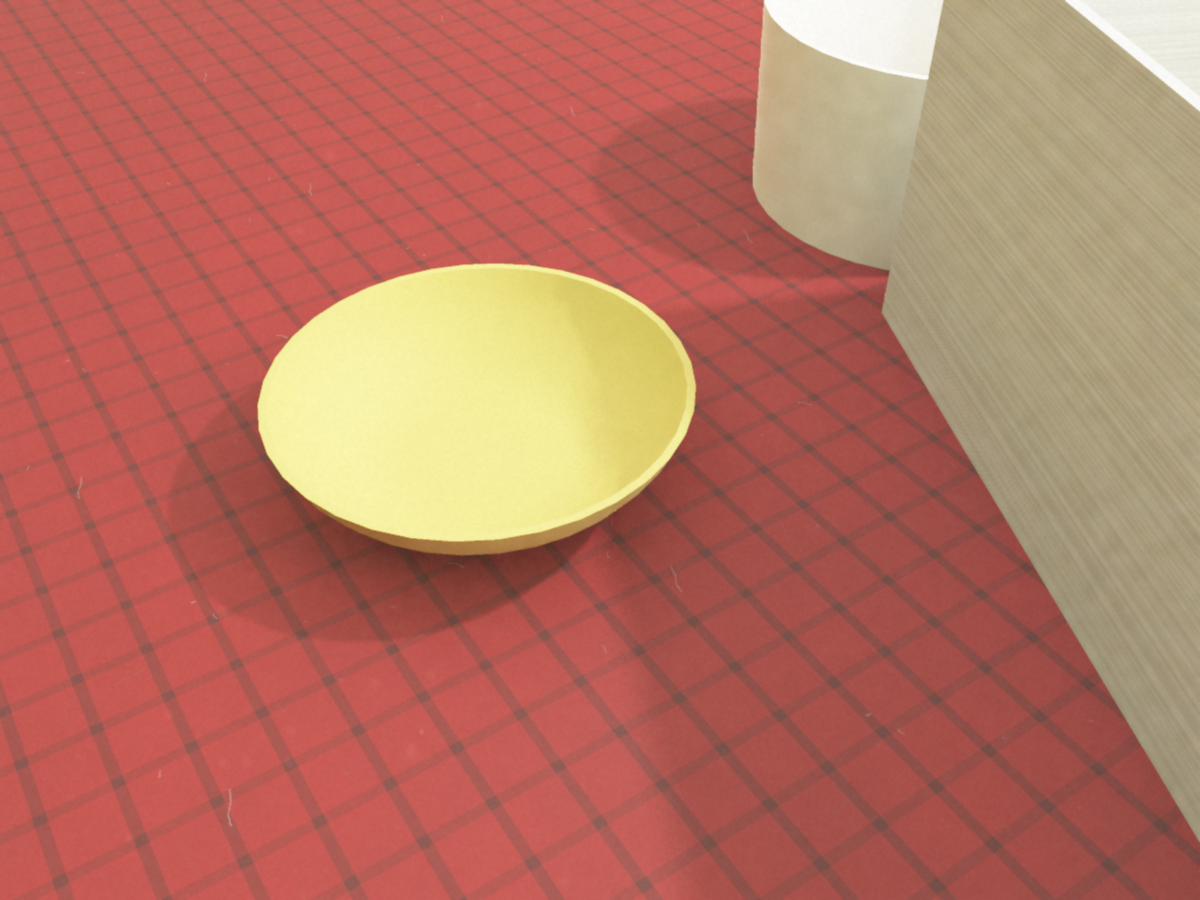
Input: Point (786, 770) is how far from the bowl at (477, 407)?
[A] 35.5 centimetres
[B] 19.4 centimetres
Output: B
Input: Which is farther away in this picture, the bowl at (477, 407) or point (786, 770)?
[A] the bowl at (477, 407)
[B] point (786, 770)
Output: A
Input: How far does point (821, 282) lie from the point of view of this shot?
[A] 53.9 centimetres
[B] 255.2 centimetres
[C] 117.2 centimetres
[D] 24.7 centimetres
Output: A
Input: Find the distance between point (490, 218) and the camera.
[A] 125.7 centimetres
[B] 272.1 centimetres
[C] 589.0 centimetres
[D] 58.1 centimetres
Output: D
